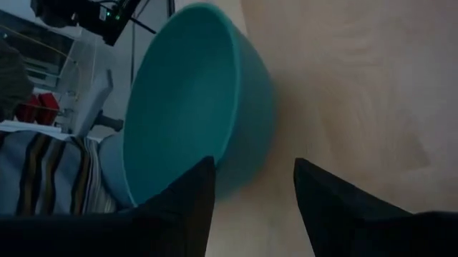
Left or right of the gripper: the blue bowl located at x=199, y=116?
To reach the blue bowl located at x=199, y=116, the hand has to go left.
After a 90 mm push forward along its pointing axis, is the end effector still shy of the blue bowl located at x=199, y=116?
Yes.
